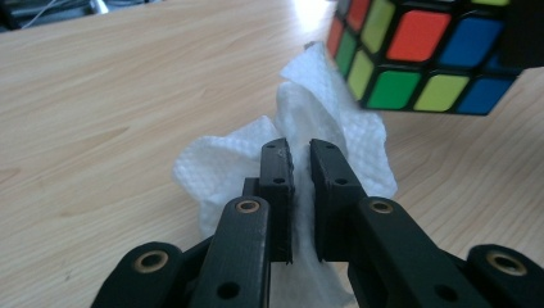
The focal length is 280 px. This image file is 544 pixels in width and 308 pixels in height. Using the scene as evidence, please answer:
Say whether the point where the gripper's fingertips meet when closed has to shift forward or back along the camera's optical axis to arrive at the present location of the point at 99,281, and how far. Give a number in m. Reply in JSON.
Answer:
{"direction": "forward", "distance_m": 0.033}

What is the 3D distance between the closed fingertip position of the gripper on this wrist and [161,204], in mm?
105

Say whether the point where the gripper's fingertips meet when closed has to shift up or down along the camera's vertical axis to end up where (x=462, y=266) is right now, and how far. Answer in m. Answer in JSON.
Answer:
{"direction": "down", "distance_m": 0.016}

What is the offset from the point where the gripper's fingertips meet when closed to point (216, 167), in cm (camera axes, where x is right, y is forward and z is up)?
(-3.4, 1.0, 0.2)

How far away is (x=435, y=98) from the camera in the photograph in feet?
0.33

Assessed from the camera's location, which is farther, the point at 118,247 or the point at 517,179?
the point at 517,179

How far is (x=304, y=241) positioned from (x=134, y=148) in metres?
0.17

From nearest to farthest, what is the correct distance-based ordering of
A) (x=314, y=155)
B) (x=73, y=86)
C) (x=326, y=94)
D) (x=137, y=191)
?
1. (x=314, y=155)
2. (x=326, y=94)
3. (x=137, y=191)
4. (x=73, y=86)

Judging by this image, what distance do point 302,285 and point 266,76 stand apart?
21.5cm

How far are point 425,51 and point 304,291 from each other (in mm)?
84

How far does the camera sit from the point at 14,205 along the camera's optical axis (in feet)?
0.56

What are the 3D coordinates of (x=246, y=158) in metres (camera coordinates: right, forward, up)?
(-0.010, 0.109, -0.002)

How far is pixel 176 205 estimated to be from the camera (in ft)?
0.58

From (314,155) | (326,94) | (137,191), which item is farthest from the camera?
(137,191)

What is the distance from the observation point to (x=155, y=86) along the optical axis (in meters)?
0.25

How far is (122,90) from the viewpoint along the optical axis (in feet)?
0.79

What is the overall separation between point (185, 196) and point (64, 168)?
8.8cm

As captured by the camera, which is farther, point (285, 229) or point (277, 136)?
point (277, 136)

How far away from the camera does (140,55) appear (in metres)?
0.28

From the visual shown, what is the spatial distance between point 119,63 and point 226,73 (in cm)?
10.3

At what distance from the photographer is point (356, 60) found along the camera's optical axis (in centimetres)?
10.8

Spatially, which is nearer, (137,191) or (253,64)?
(137,191)

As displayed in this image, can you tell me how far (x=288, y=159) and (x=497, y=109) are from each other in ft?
0.86

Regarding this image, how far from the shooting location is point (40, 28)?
295 millimetres

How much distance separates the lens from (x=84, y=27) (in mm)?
302

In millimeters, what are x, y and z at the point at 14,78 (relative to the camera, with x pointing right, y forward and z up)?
(-226, 243, 66)

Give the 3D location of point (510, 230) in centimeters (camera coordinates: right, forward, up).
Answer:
(15.4, 17.9, -4.9)
